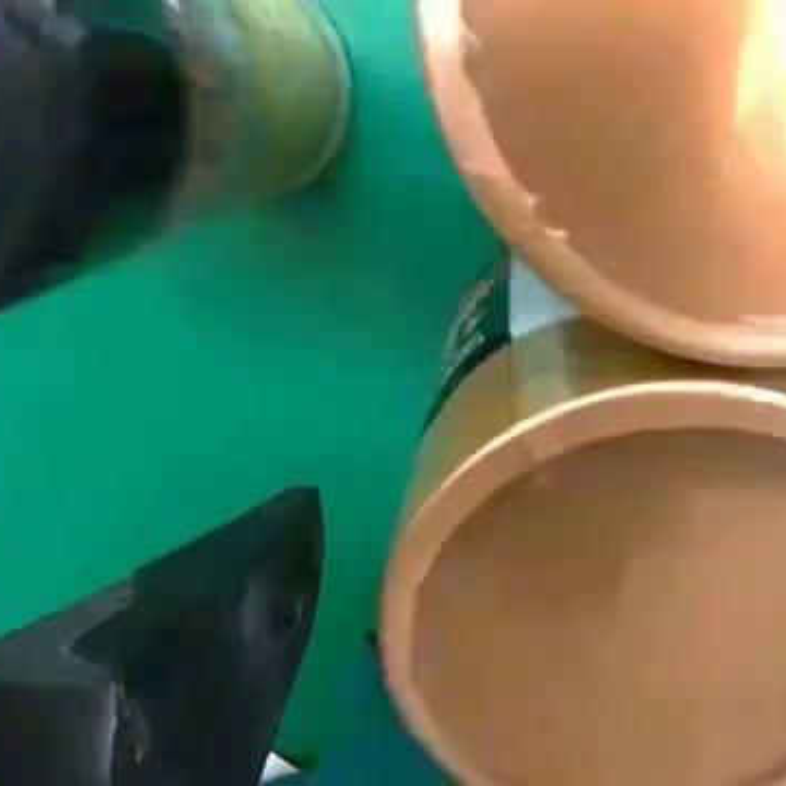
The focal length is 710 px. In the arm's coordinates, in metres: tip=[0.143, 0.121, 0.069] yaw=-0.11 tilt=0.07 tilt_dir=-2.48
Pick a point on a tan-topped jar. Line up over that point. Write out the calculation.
Tan-topped jar: at (671, 579)
Going straight down, the gripper lands at: (568, 517)
Error right in the image ≈ 0.010 m
Error up in the image ≈ 0.012 m (as if seen from straight overhead; perspective puts the point's pixel below the landing spot)
Image right, in the arm's axes = (cos(yaw), sin(yaw)) = (cos(-0.11), sin(-0.11)) = (0.994, -0.110)
Image up, in the arm's axes = (-sin(yaw), cos(yaw)) = (0.110, 0.994)
Move = error right · image right + error up · image up = 0.010 · (0.994, -0.110) + 0.012 · (0.110, 0.994) = (0.011, 0.011) m
Goal = tip + move = (0.143, 0.121) + (0.011, 0.011) = (0.154, 0.132) m
Length of the move = √(0.011² + 0.011²) = 0.016 m
Lined up before the move (within 0.02 m)? 0.016 < 0.02, so yes
